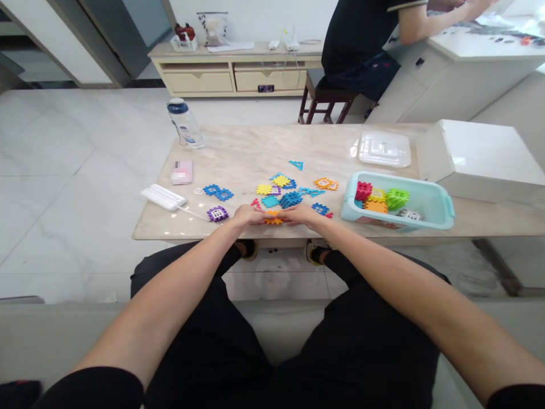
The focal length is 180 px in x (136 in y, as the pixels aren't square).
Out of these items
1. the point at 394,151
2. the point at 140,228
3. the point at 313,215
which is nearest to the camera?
the point at 313,215

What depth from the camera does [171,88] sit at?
1.460m

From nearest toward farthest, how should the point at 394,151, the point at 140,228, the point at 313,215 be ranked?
the point at 313,215, the point at 140,228, the point at 394,151

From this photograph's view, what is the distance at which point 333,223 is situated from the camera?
373mm

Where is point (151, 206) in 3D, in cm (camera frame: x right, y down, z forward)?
(-39.9, 0.6, 57.2)

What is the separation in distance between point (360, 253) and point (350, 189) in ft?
0.819

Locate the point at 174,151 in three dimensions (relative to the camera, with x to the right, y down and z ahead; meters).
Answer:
(-0.406, -0.291, 0.716)

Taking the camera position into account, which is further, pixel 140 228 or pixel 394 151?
pixel 394 151

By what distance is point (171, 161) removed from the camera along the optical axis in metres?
0.690

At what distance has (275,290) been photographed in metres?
0.863

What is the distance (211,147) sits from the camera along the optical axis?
73.9cm

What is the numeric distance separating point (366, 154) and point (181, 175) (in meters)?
0.716

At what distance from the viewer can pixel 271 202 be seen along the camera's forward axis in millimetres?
594

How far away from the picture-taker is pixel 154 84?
1.760 metres

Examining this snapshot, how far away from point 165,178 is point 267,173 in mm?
369

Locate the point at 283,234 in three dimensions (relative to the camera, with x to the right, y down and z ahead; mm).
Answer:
(33, 117, 545)

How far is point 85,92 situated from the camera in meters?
1.727

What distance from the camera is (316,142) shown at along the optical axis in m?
0.780

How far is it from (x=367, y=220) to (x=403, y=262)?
0.280 meters

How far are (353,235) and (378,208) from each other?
0.253 m

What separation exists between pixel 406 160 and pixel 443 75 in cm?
51.9

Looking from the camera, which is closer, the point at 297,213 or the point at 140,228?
the point at 297,213
